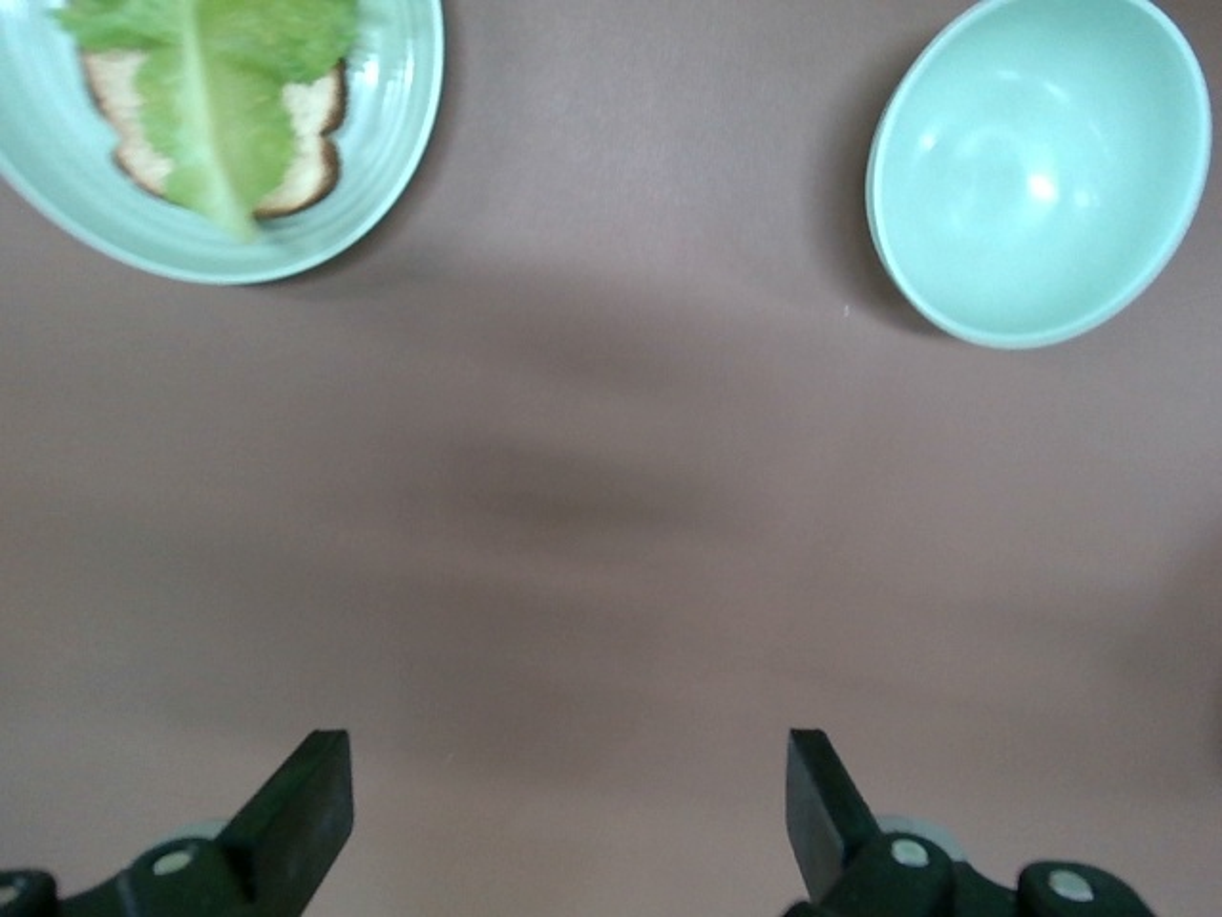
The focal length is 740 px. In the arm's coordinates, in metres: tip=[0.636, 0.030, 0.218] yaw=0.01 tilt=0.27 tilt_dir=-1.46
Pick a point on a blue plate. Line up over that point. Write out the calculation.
Blue plate: pixel (58, 144)
Spot straight below the gripper: (582, 436)
Gap right in the picture: about -0.218 m
Gap up in the picture: about 0.139 m
Picture right, in the arm's axes = (cos(yaw), sin(yaw)) = (cos(0.01), sin(0.01)) = (1.000, 0.010)
Picture up, in the arm's axes = (-sin(yaw), cos(yaw)) = (-0.010, 1.000)
Move = gap right * picture right + gap up * picture up = -0.218 * (1.000, 0.010) + 0.139 * (-0.010, 1.000) = (-0.219, 0.137) m
New position = tip + move = (0.636, 0.030) + (-0.219, 0.137) = (0.417, 0.167) m
Length of the move = sqrt((-0.219)^2 + 0.137^2) = 0.258 m
Lined up to begin with (within 0.02 m)? 0.258 >= 0.02, so no
